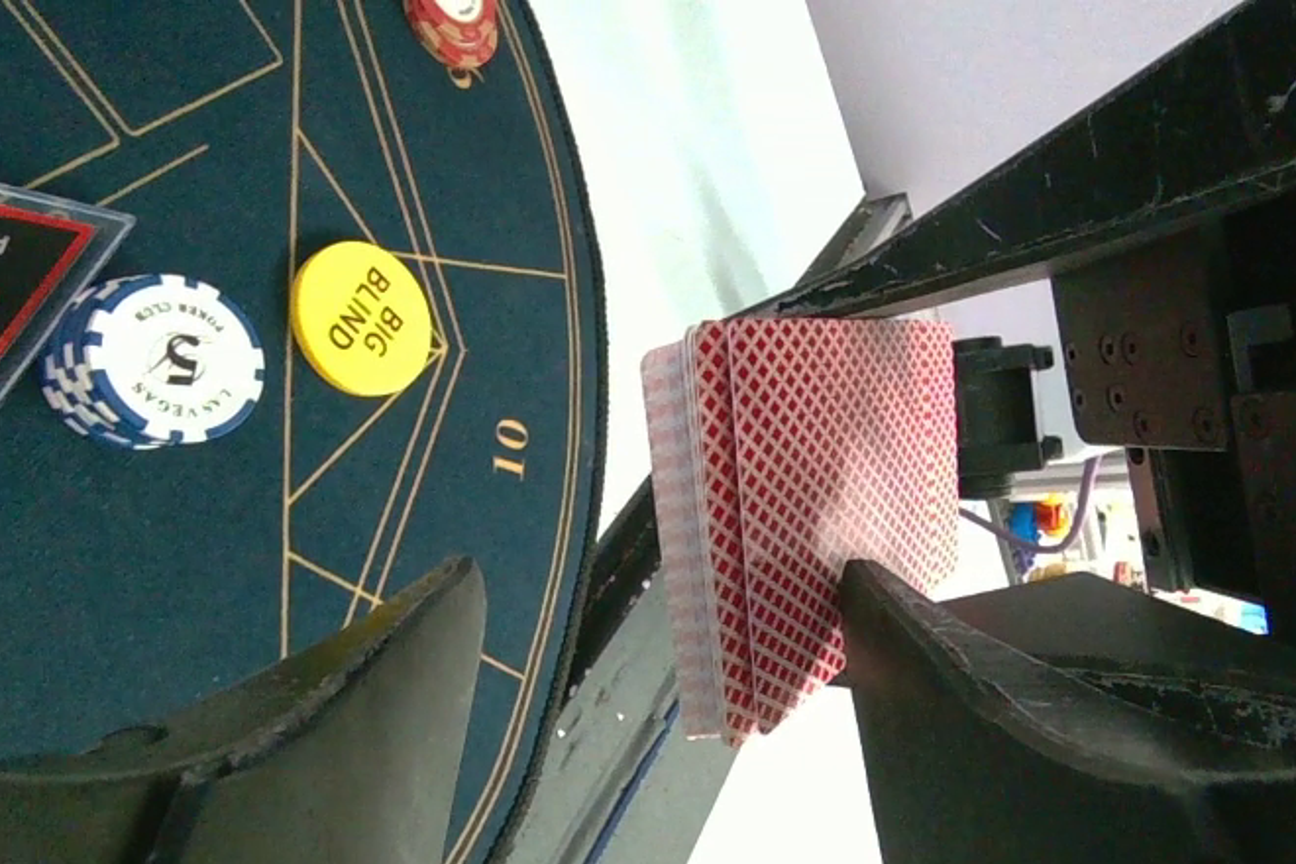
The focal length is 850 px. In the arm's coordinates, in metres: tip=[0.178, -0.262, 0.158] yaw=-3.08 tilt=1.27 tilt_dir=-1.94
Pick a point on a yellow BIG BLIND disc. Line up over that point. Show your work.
Yellow BIG BLIND disc: pixel (360, 315)
Spot straight below the gripper: (655, 573)
Error right in the picture ~ 0.032 m (measured parallel to the ground, though from here the point appears left of the landing spot)
Error up in the picture ~ 0.089 m
Picture right, in the arm's axes = (cos(yaw), sin(yaw)) = (cos(-3.08), sin(-3.08)) = (-0.998, -0.062)
Picture up, in the arm's axes = (-sin(yaw), cos(yaw)) = (0.062, -0.998)
Move = error right * picture right + error up * picture up = 0.032 * (-0.998, -0.062) + 0.089 * (0.062, -0.998) = (-0.026, -0.091) m
Goal = tip + move = (0.178, -0.262) + (-0.026, -0.091) = (0.152, -0.353) m
Distance to move = sqrt((-0.026)**2 + (-0.091)**2) = 0.095 m
Already lined up (within 0.02 m)? 0.095 >= 0.02, so no
